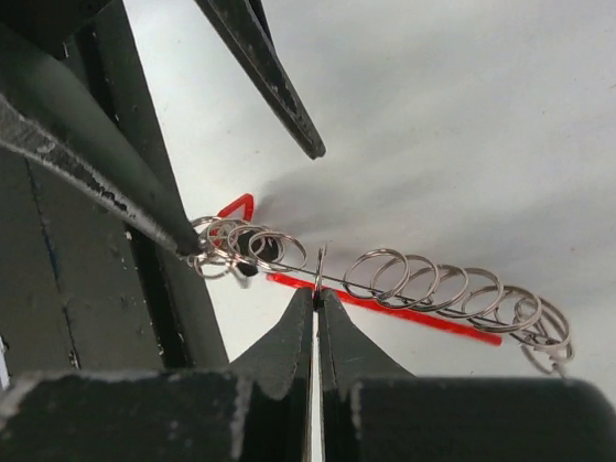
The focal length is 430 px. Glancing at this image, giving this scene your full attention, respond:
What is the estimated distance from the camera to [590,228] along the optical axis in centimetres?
21.4

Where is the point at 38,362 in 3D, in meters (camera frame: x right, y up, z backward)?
(-0.183, -0.089, -0.291)

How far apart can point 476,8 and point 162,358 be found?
27.6 centimetres

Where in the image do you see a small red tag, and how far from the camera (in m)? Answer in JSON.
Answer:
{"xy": [235, 205], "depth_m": 0.257}

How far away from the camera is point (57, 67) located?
0.122 meters

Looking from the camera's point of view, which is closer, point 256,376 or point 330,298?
point 256,376

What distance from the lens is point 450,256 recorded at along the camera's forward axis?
230mm

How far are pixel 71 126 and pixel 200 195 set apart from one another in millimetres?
174

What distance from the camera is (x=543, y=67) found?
0.735 feet

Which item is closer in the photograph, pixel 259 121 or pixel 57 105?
pixel 57 105

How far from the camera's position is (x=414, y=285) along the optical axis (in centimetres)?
23.5

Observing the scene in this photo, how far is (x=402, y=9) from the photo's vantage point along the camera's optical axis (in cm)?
24.5

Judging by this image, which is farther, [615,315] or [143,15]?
[143,15]

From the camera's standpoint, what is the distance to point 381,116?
24.5cm

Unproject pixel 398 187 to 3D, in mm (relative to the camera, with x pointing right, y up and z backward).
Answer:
(50, 24, -240)

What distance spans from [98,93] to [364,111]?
185 millimetres

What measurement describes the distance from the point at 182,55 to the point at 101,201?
20.8cm

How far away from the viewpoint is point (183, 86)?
0.917 ft
